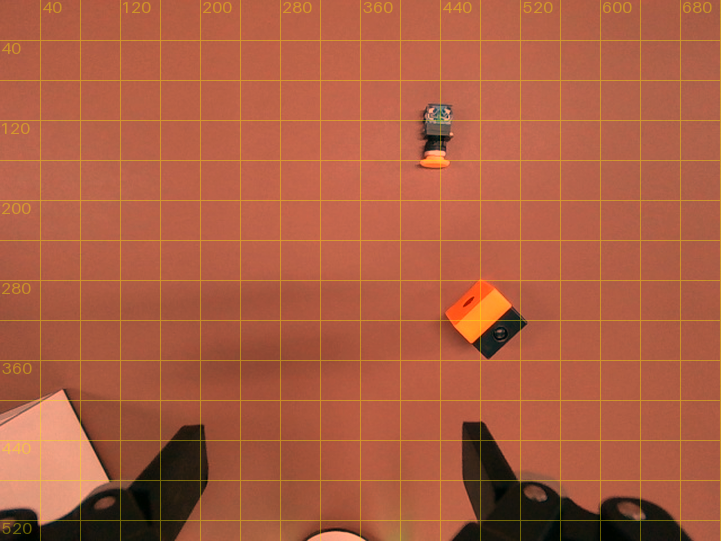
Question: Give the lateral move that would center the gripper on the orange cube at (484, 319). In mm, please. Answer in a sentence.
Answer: The arm's lateral step to align the jaws with the orange cube at (484, 319) is 171 mm to the right.

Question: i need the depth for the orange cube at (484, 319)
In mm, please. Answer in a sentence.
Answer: The image puts the orange cube at (484, 319) at a depth of 559 mm.

